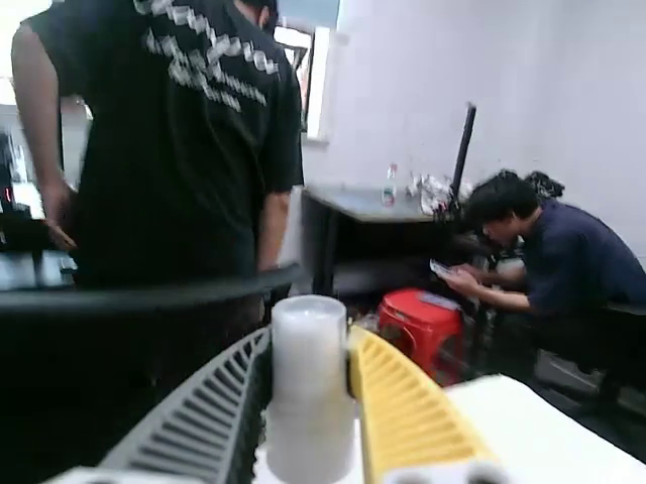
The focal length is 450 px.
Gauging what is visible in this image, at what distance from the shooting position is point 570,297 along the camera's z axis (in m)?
1.470

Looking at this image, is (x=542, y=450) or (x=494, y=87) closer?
(x=542, y=450)

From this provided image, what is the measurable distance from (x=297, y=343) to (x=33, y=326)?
1.490ft

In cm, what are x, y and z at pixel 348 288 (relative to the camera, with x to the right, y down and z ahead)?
(13.5, 24.5, 248.4)

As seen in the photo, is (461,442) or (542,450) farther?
(542,450)

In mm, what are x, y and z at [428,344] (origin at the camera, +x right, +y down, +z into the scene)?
(399, 383, 1742)

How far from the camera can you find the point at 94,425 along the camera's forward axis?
1.869 ft

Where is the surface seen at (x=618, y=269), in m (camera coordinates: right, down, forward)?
(0.910, 0.080, 1.416)

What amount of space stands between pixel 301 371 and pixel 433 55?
2.609 m

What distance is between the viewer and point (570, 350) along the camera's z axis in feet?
5.187

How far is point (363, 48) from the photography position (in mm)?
2251

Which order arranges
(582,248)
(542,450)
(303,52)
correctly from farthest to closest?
(303,52) → (582,248) → (542,450)

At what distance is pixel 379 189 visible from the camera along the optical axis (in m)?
2.509

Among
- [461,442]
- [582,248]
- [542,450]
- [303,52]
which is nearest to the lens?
[461,442]

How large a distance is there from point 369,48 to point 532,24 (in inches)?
42.49

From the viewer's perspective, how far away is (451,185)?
215.0cm

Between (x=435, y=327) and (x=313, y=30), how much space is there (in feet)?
4.627

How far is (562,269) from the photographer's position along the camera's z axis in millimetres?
1453

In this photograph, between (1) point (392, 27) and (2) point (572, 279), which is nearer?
(2) point (572, 279)

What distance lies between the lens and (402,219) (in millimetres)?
1978

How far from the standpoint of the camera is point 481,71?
259.7 cm

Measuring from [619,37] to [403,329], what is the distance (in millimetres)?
1856

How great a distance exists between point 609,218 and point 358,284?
1.352m
